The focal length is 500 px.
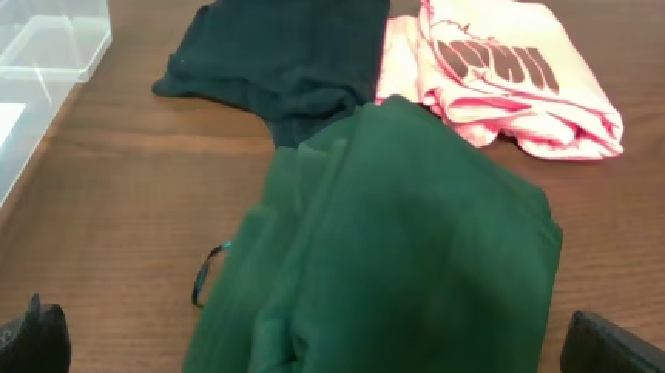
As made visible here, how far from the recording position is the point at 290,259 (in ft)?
0.594

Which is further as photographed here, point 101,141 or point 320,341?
point 101,141

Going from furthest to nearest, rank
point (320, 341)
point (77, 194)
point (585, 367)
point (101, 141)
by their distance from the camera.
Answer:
point (101, 141)
point (77, 194)
point (320, 341)
point (585, 367)

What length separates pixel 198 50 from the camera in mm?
364

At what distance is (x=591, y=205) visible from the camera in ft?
1.007

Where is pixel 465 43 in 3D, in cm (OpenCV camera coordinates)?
(9.1, -9.8, 34.3)

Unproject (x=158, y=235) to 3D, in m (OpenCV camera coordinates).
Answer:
(-0.096, 0.026, 0.272)

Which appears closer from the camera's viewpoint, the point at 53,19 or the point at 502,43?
the point at 53,19

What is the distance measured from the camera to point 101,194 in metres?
0.287

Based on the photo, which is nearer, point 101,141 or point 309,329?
point 309,329

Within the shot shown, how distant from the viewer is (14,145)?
284mm

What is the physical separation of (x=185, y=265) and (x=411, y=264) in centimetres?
12.7

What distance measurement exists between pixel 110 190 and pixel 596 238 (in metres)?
0.283

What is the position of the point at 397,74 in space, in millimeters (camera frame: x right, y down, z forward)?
(48, -84, 372)

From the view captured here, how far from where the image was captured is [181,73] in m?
0.354

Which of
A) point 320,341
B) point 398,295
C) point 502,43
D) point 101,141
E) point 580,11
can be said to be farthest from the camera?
point 580,11

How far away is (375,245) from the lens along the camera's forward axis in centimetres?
18.7

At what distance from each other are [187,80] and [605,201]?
28.7 cm

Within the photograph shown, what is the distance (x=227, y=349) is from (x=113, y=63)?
0.279m

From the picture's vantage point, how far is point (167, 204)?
0.939ft

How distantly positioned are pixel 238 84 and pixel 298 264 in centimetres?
20.3

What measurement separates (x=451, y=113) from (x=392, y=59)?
9.5 cm

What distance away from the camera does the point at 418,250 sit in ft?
0.641
